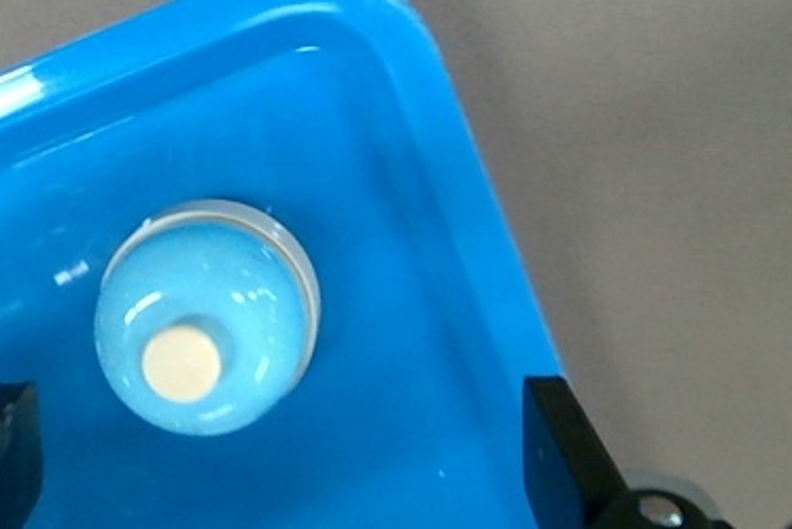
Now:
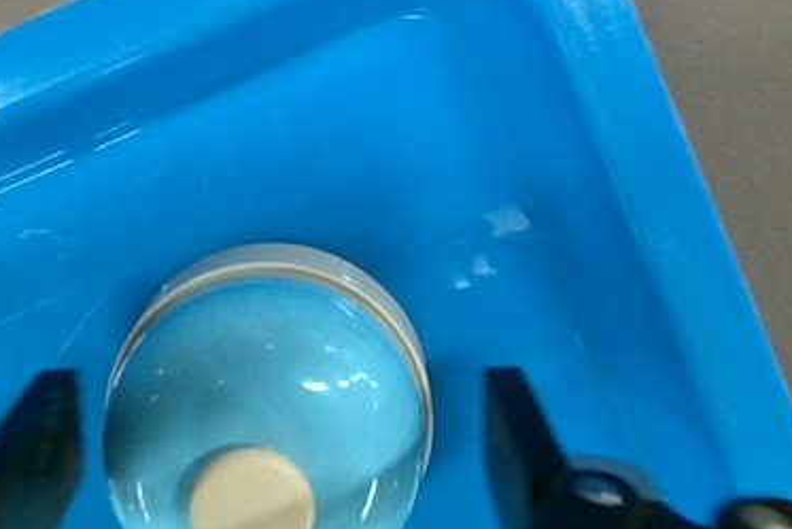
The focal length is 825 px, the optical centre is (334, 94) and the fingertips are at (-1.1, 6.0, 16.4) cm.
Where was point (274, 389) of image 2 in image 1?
[204, 294]
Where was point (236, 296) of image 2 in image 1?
[187, 233]
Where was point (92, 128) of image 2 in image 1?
[94, 117]
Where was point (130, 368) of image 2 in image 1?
[115, 277]
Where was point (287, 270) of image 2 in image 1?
[222, 218]
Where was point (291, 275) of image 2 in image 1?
[224, 221]
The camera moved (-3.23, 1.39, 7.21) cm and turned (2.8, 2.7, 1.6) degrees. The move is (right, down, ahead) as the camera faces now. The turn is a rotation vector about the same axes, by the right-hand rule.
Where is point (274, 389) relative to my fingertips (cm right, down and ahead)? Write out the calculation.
Same point in image 1: (204, 294)
Lens distortion: small
With the camera's turn undone = (204, 294) rotated by (-2.8, -2.7, -1.6) degrees = (168, 343)
Parallax in x = 168 - 274 = -106 px
Pixels from centre = 168 - 334 = -166 px
Depth = (focal length * move right - pixels from centre * move ahead) / parallax = (825 * (-3.23) - (-166) * 7.21) / (-106) = (-2664.75 - (-1196.86)) / (-106) = -1467.89 / (-106) = 13.8 cm
Right of the camera = (x - centre x) * depth / focal length = (274 - 334) * 13.8 / 825 = -1.0 cm
Down from the camera = (y - centre y) * depth / focal length = (389 - 94) * 13.8 / 825 = 4.9 cm
Offset = (right, down, depth) - fingertips = (-1.0, 4.9, 13.8) - (-1.1, 6.0, 16.4) = (0.1, -1.1, -2.6) cm
Would closing now pinch that exact spot? maybe
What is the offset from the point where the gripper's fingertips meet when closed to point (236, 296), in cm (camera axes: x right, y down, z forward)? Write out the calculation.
Same point in image 1: (187, 233)
Lens distortion: small
With the camera's turn undone = (187, 233) rotated by (-2.8, -2.7, -1.6) degrees = (149, 281)
Parallax in x = 149 - 236 = -87 px
Pixels from centre = 149 - 334 = -185 px
Depth = (focal length * move right - pixels from centre * move ahead) / parallax = (825 * (-3.23) - (-185) * 7.21) / (-87) = (-2664.75 - (-1333.85)) / (-87) = -1330.9 / (-87) = 15.3 cm
Right of the camera = (x - centre x) * depth / focal length = (236 - 334) * 15.3 / 825 = -1.8 cm
Down from the camera = (y - centre y) * depth / focal length = (296 - 94) * 15.3 / 825 = 3.7 cm
Offset = (right, down, depth) - fingertips = (-1.8, 3.7, 15.3) - (-1.1, 6.0, 16.4) = (-0.7, -2.3, -1.1) cm
Would closing now pinch that exact spot? no
